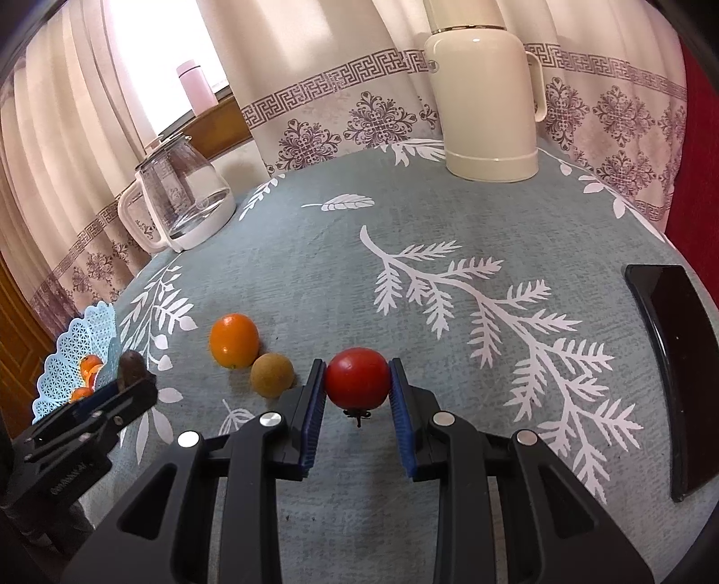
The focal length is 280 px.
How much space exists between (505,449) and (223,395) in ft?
0.59

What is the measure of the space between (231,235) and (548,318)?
392 millimetres

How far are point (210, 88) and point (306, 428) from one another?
2.413ft

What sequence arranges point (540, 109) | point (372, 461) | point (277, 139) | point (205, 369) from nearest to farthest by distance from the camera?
point (372, 461) → point (205, 369) → point (540, 109) → point (277, 139)

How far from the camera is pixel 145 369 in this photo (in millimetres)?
138

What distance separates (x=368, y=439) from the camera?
0.414 ft

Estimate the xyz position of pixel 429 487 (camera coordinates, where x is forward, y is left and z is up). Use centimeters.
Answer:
(10.0, -3.3, -8.6)

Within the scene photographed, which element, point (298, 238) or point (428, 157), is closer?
point (298, 238)

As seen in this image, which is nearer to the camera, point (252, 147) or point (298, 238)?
point (298, 238)

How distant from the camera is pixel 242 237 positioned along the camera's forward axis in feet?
1.14

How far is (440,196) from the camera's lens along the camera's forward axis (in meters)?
0.27

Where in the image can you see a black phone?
[674,360]

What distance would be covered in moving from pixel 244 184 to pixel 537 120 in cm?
62.5

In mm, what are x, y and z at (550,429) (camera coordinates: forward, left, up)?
(97, -92, -63)

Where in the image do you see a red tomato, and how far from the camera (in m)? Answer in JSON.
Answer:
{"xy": [357, 378], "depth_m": 0.105}

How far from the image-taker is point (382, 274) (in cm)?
20.7

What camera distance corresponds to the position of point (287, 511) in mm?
106

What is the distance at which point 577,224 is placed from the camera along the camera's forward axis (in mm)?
178

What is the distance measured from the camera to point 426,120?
43.1 centimetres
